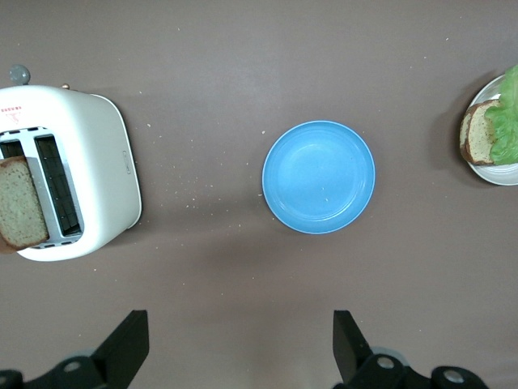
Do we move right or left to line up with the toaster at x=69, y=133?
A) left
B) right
A
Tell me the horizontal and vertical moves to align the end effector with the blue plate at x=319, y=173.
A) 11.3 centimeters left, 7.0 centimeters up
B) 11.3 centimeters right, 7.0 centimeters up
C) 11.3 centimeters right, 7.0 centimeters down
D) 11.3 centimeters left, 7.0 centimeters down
B
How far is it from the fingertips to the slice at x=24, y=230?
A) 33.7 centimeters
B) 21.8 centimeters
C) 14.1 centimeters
A
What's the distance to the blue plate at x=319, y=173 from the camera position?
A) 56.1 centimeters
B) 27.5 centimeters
A
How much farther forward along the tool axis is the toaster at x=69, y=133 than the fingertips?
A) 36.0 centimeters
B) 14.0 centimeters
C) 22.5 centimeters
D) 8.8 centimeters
C
